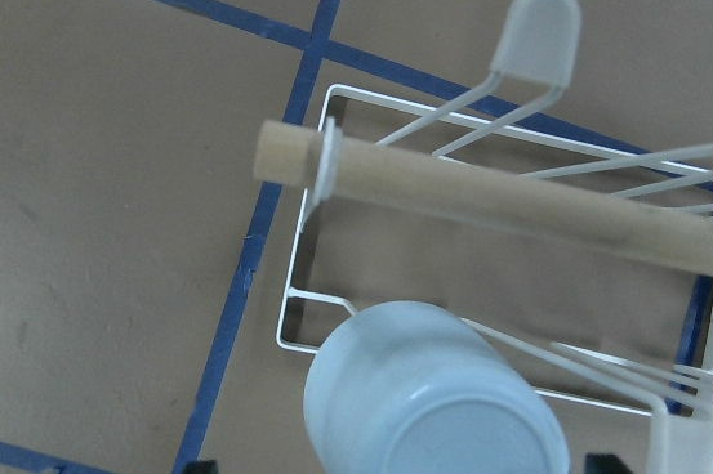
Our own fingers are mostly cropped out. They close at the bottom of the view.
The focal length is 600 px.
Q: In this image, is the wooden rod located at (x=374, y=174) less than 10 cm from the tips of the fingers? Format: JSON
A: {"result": true}
